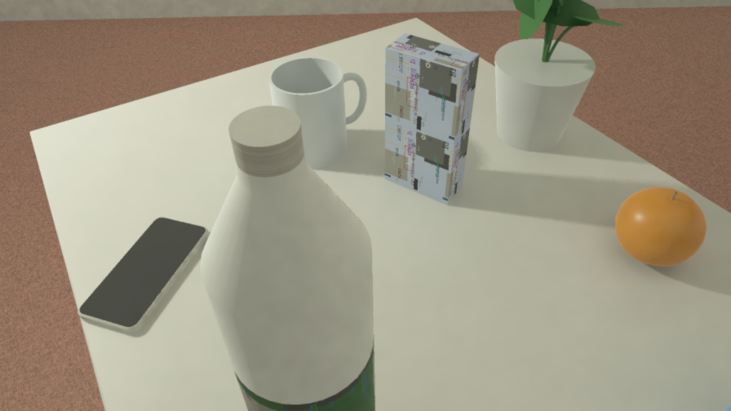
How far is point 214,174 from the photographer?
27.44 inches

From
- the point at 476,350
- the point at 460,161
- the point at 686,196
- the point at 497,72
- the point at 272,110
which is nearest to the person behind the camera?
the point at 272,110

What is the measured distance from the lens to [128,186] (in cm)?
68.3

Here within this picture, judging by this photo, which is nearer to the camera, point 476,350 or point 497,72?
point 476,350

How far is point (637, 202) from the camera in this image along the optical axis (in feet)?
1.794

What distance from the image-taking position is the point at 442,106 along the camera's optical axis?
564mm

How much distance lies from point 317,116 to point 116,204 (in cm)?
26.4

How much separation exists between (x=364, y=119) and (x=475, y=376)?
0.413 meters

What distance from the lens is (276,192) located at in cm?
23.5

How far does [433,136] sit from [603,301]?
0.239 m

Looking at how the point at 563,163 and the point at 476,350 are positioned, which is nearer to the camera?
the point at 476,350

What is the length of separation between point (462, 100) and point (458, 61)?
0.040m

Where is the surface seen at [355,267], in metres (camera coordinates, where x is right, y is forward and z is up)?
(-0.005, 0.265, -0.030)

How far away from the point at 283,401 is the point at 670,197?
43.1 centimetres

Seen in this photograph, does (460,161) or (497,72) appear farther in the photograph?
(497,72)

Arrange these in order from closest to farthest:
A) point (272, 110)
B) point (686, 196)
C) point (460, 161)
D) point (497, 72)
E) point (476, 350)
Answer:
point (272, 110) < point (476, 350) < point (686, 196) < point (460, 161) < point (497, 72)

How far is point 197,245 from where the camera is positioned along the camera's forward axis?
0.597 m

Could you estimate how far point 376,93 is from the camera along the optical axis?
0.829 m

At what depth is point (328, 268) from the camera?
25.3 cm

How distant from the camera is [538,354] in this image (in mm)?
499

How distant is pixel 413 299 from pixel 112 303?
0.297 metres

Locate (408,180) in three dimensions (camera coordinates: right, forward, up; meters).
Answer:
(0.051, 0.659, 0.030)

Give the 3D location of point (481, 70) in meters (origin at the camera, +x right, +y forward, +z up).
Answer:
(0.184, 0.872, 0.214)
